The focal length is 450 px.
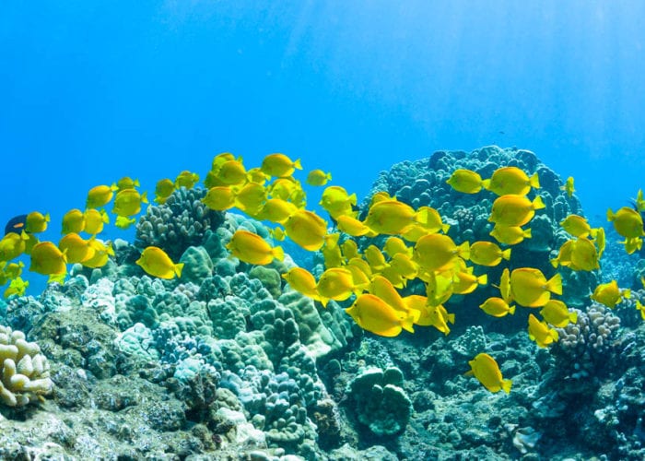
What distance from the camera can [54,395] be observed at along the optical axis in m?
3.42

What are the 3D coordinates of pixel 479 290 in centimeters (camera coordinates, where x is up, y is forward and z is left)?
(-125, 939, -327)

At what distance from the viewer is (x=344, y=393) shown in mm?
7430

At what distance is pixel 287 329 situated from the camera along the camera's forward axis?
6.64 m

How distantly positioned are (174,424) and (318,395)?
115 inches

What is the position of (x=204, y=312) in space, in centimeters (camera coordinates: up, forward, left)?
(-119, 660, 173)

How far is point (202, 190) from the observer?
29.3 ft

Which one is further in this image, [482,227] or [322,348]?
[482,227]

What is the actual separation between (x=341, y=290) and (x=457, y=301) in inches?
235

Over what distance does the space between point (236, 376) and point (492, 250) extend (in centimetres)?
330

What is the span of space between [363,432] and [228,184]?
4.34 m

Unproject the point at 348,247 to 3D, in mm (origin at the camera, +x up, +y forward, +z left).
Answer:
(-241, 6387, -371)

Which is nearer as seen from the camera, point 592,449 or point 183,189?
point 592,449

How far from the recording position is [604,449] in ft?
18.2

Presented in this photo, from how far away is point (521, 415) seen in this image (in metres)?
6.51

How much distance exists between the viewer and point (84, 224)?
19.0 feet

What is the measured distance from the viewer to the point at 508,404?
6.90m

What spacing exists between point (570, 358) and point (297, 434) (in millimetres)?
3977

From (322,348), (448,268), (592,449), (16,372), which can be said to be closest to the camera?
(16,372)

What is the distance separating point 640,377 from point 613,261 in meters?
16.6

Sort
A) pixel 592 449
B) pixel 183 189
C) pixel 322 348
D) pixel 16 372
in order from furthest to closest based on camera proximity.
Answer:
pixel 183 189, pixel 322 348, pixel 592 449, pixel 16 372

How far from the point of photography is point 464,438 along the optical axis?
21.8ft

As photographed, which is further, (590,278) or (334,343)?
(590,278)
